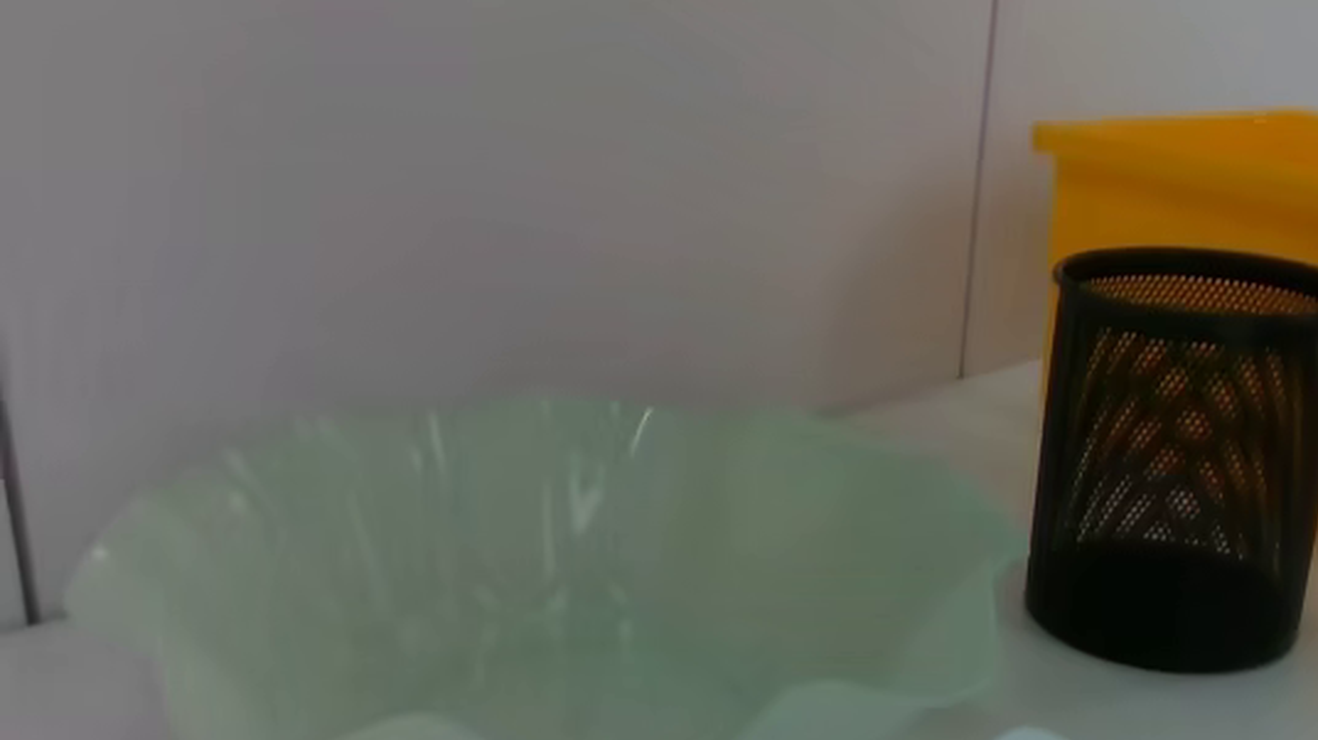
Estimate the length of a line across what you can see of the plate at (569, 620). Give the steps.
Actual span ≈ 19.5 cm
Opposite edges: (66, 602), (989, 667)
Span in the image = √((989 - 66)² + (667 - 602)²) = 925 px
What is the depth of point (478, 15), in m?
0.458
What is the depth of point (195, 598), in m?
0.343
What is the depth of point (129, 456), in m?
0.426
